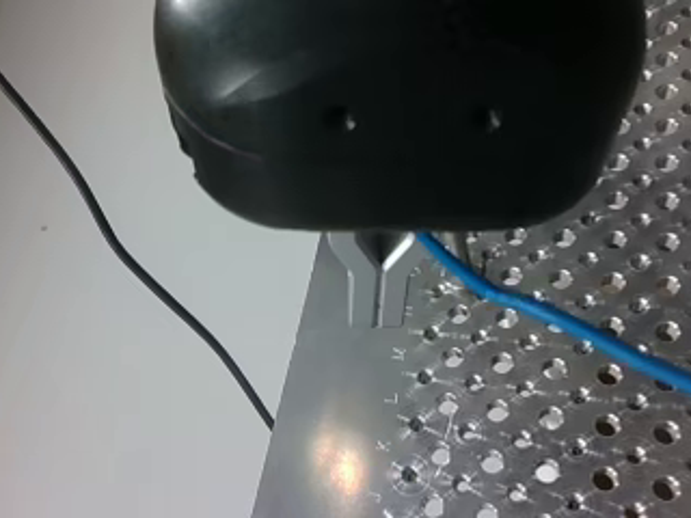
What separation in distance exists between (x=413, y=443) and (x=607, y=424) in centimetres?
7.4

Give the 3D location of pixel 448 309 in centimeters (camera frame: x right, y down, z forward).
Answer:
(4.5, 2.2, 28.7)

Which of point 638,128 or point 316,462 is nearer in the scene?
point 316,462

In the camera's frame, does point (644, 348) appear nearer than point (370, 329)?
Yes

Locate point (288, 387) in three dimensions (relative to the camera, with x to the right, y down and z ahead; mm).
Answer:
(-25, 57, 288)

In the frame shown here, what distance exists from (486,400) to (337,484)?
0.226ft

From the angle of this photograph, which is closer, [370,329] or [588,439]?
[588,439]

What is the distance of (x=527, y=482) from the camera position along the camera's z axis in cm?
24.5

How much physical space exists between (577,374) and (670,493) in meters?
0.051

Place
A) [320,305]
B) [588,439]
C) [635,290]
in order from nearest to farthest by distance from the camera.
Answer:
1. [588,439]
2. [635,290]
3. [320,305]

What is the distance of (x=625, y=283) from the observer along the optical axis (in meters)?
0.272

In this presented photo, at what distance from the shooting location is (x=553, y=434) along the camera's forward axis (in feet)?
0.822

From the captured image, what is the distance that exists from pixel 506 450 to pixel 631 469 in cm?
4.4

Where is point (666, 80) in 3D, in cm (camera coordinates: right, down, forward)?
(14.9, -8.3, 31.3)

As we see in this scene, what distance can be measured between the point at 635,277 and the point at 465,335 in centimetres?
7.2

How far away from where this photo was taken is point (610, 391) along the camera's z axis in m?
0.253

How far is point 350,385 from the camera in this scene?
0.282m

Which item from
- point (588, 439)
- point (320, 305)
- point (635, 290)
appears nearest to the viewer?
point (588, 439)

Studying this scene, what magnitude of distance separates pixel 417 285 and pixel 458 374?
46 millimetres

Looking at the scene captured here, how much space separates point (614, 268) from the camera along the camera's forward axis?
0.276m

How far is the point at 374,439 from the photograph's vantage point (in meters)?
0.268

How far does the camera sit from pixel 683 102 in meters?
0.305

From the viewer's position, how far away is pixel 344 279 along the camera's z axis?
0.307m
